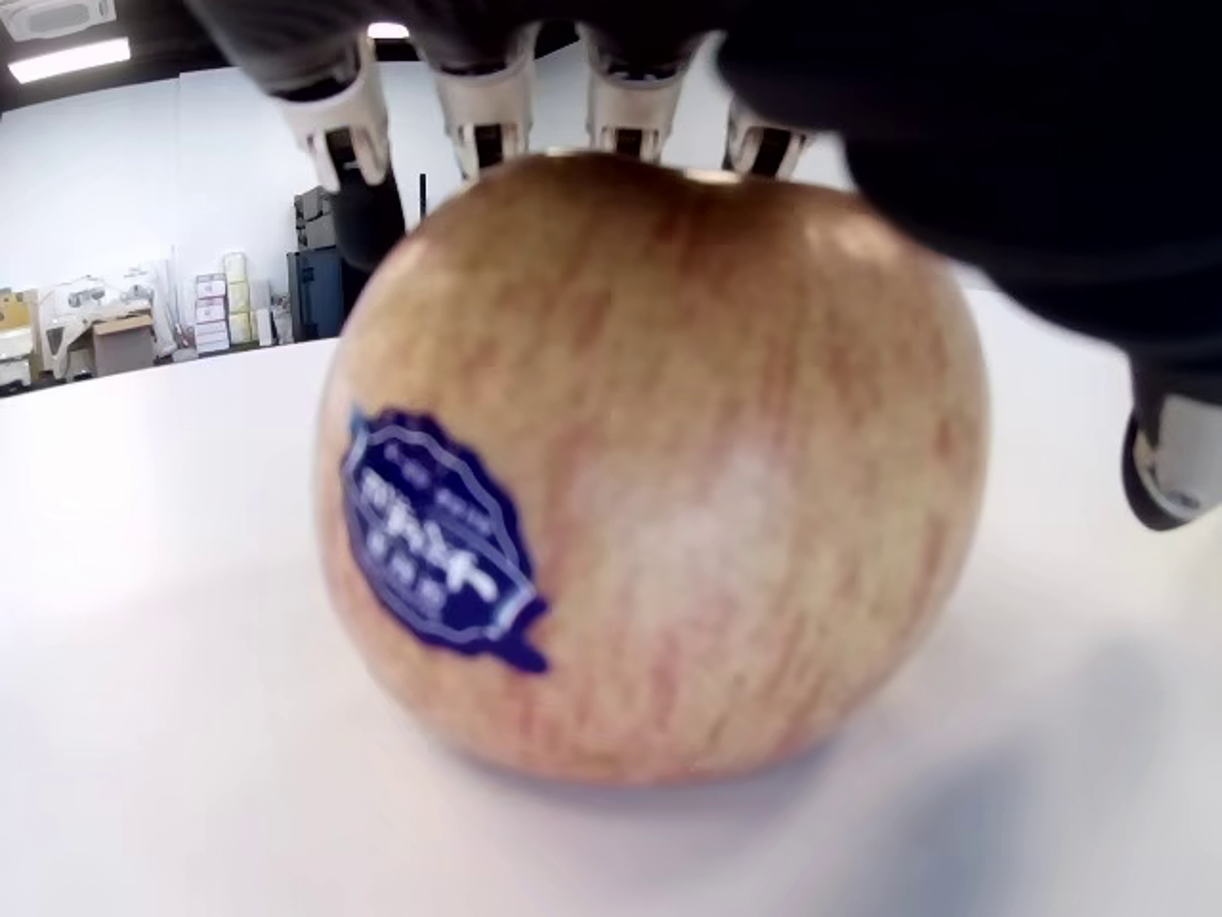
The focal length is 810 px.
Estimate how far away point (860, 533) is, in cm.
6.9
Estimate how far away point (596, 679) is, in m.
0.070
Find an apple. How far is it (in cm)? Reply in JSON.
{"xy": [650, 469], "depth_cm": 6.6}
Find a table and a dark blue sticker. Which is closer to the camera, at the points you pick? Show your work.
Table: pixel (172, 765), depth ~ 9.7 cm
Dark blue sticker: pixel (436, 539), depth ~ 7.0 cm
Comparison: 7.0 < 9.7
Closer: dark blue sticker
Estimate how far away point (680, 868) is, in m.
0.082
